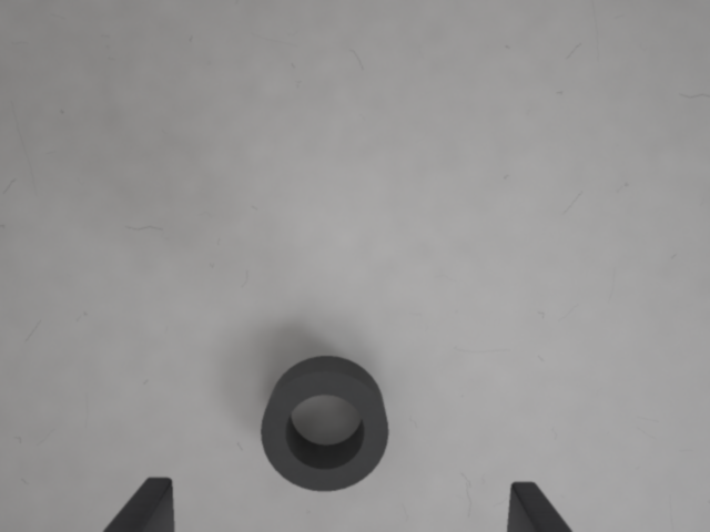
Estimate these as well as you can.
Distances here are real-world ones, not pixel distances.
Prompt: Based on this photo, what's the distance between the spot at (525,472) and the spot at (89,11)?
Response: ~0.270 meters.

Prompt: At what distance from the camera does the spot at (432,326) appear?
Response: ~0.195 meters.

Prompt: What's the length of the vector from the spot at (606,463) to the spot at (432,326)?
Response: ~0.106 meters.

